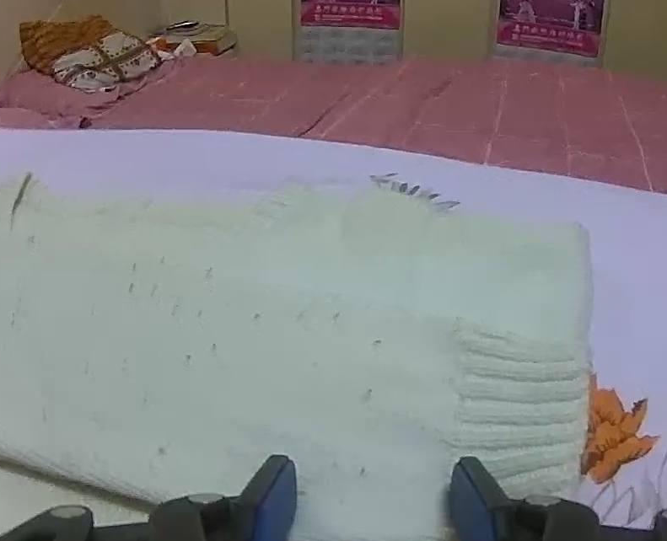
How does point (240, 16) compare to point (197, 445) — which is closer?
point (197, 445)

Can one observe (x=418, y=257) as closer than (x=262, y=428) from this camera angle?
No

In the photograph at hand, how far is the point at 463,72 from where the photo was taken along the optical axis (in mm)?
1581

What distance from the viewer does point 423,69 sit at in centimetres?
161.1

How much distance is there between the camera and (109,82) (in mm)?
1640

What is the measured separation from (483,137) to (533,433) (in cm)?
105.0

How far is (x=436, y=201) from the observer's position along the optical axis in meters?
0.291

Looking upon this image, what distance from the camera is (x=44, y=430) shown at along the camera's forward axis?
0.156 meters

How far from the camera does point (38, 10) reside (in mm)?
1639

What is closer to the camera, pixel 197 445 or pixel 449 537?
pixel 449 537

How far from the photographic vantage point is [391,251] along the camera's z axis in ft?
0.796

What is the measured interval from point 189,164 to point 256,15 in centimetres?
224.0

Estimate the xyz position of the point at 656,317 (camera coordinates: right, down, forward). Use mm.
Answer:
(126, 16, 223)

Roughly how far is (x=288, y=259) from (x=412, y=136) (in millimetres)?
950

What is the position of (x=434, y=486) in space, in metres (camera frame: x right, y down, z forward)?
(0.023, 0.050, 0.138)

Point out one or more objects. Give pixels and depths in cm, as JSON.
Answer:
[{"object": "sweater", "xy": [190, 348], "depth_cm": 19.6}]

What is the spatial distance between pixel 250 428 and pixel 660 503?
11.6 cm

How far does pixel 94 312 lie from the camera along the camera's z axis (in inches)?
8.34
